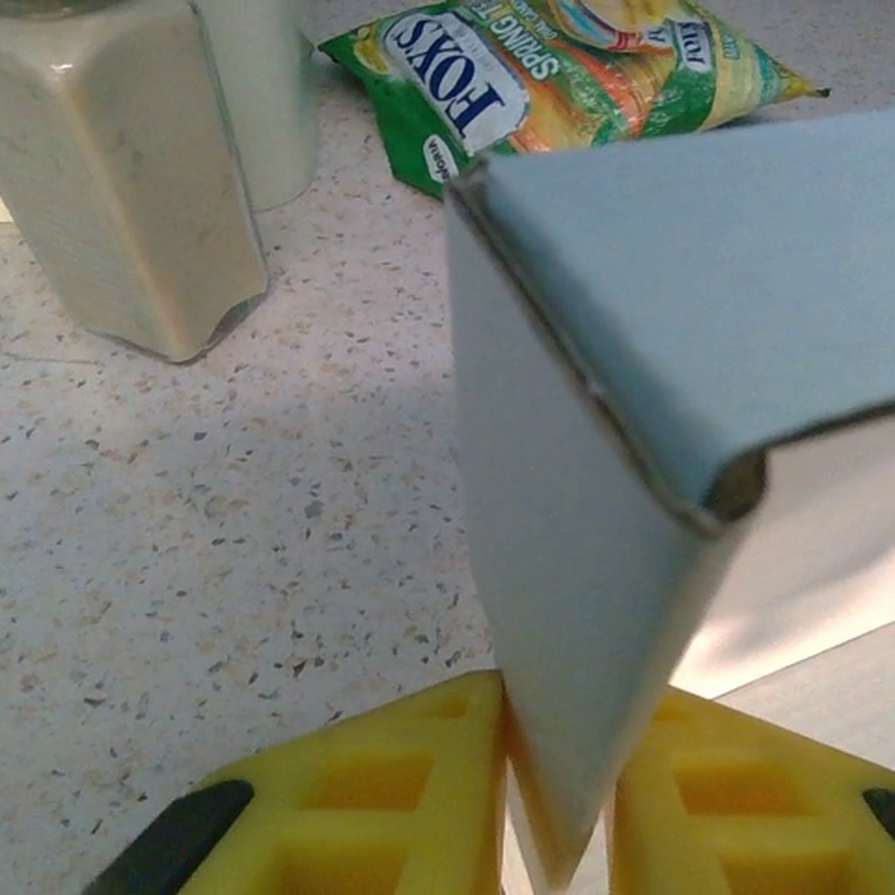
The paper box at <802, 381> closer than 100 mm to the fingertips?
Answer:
yes
